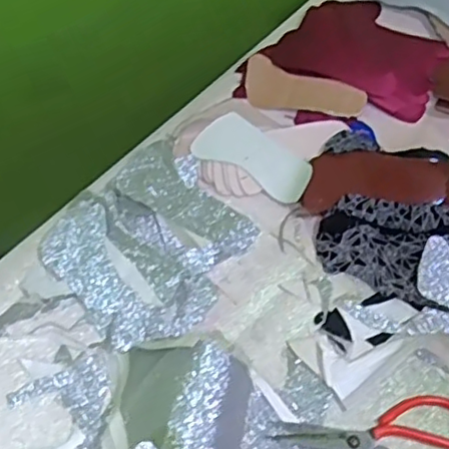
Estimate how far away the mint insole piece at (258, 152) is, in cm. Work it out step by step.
Edges: (203, 129), (307, 185)
Physical span ~ 14.8 cm
Span in pixels = sqrt((307 - 203)**2 + (185 - 129)**2) = 118 px
Focal length ~ 650 px
Distance from the camera = focal length * physical span / span in pixels = 650 * 14.8 / 118 = 81.5 cm
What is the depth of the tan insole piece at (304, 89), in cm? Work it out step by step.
Edges: (245, 73), (359, 114)
Physical span ~ 16.4 cm
Span in pixels = sqrt((359 - 245)**2 + (114 - 73)**2) = 121 px
Distance from the camera = focal length * physical span / span in pixels = 650 * 16.4 / 121 = 88.1 cm
